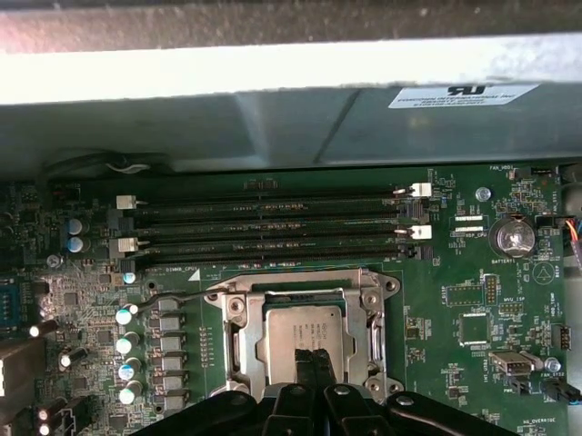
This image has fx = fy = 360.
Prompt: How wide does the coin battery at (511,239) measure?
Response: Roughly 0.02 meters

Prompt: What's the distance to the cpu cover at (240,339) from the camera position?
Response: Roughly 0.18 meters

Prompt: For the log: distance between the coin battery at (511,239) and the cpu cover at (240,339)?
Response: Roughly 0.15 meters

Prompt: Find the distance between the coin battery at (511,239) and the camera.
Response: Roughly 0.19 meters

